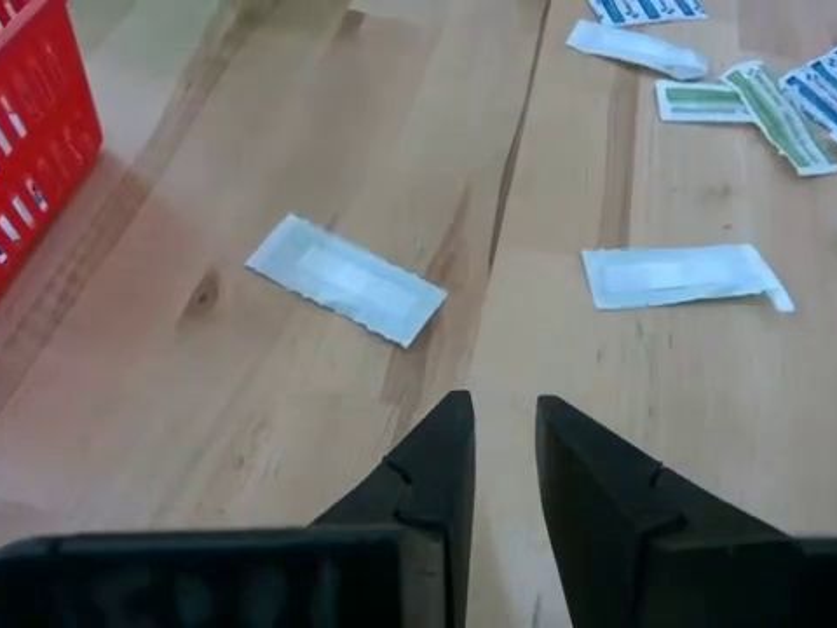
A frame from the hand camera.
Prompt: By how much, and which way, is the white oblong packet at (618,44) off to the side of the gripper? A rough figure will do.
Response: 2 in right.

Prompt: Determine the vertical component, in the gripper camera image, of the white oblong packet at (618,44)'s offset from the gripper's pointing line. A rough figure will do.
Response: 3 in up.

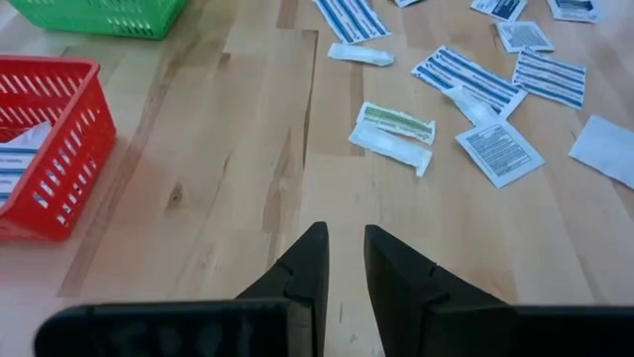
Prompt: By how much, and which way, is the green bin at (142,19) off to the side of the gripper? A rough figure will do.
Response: 7 in left.

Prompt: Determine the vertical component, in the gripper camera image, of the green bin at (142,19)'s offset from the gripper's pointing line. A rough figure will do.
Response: 4 in up.

